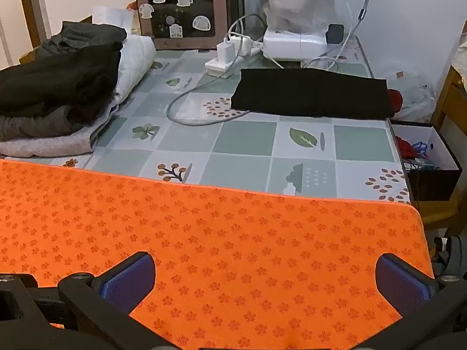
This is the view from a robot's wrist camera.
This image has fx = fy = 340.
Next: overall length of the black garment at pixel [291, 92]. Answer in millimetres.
~304 mm
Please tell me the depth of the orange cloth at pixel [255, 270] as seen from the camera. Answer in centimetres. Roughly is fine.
~37 cm
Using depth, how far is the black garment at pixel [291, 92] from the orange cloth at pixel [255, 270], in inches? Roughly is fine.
~15 in
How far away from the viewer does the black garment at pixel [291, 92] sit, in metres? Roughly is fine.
~0.65 m
